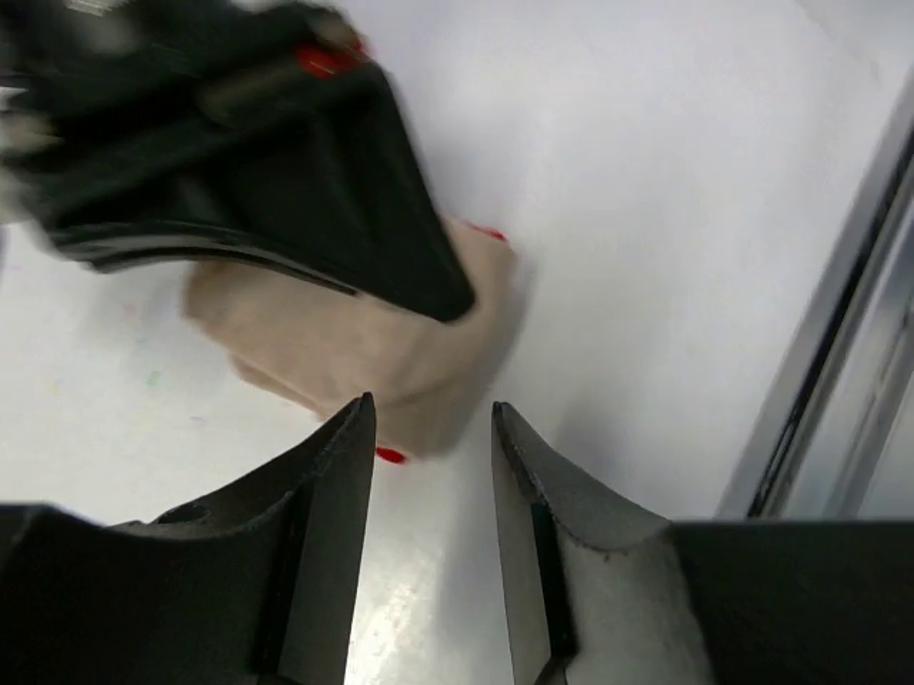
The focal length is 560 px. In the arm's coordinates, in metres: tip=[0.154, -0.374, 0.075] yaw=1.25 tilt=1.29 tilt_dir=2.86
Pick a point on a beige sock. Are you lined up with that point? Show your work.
Beige sock: at (316, 346)
Spot straight below the gripper: (461, 461)
Offset right in the image ≈ -0.051 m
Offset up in the image ≈ 0.038 m
Image right, in the arm's axes = (cos(yaw), sin(yaw)) = (cos(1.25), sin(1.25)) = (0.315, 0.949)
Image up, in the arm's axes = (-sin(yaw), cos(yaw)) = (-0.949, 0.315)
Move = offset right · image right + offset up · image up = -0.051 · (0.315, 0.949) + 0.038 · (-0.949, 0.315) = (-0.052, -0.036) m
Goal = tip + move = (0.154, -0.374) + (-0.052, -0.036) = (0.102, -0.410) m
Distance to move = √((-0.052)² + (-0.036)²) = 0.063 m
Lined up (within 0.02 m)? 0.063 ≥ 0.02, so no
